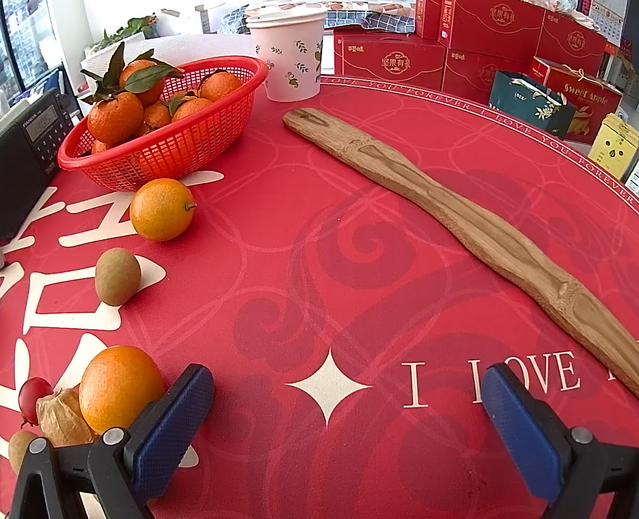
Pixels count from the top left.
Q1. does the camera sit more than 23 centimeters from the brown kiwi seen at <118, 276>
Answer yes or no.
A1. No.

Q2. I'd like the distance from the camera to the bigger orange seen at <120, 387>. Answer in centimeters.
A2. About 8.4 centimeters.

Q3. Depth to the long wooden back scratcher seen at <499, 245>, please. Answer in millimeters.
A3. 135 millimeters, roughly.

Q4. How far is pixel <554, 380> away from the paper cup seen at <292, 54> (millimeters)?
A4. It's about 284 millimeters.

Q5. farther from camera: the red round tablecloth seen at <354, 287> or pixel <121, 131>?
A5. Pixel <121, 131>.

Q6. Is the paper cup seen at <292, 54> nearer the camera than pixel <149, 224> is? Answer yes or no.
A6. No.

